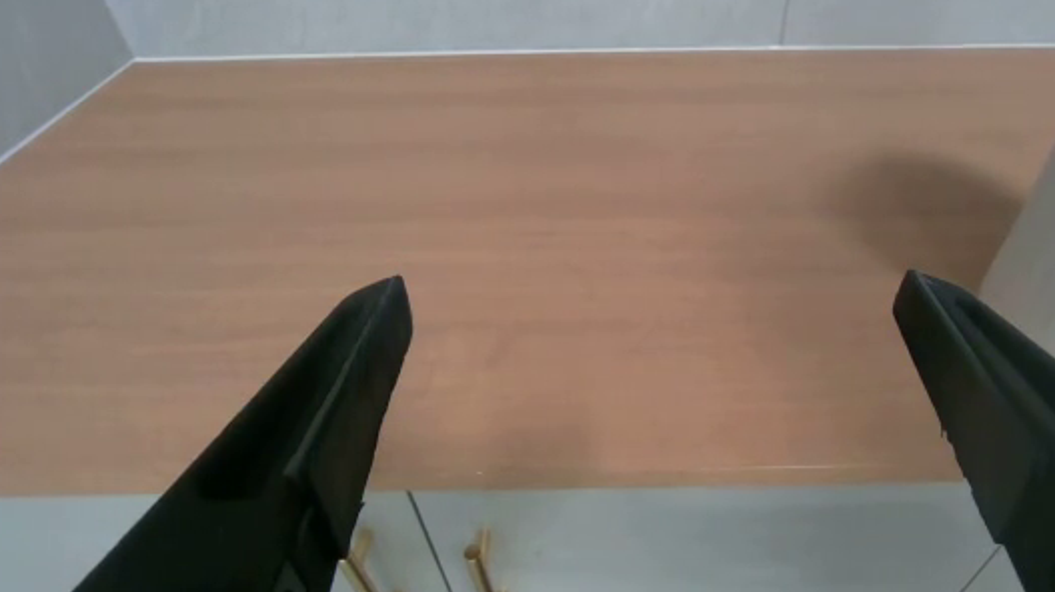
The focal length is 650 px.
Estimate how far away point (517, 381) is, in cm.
40.9
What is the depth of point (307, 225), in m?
0.54
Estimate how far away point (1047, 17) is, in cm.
79.8
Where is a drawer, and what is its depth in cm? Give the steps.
Position in the image: (675, 571)
Opposite edges: (446, 576), (977, 568)
Size in pixels = √((977 − 446)² + (576 − 568)²) = 531 px
True size ≈ 40.6 cm
Distance = focal length × true size / size in pixels = 650 × 40.6 / 531 = 49.7 cm
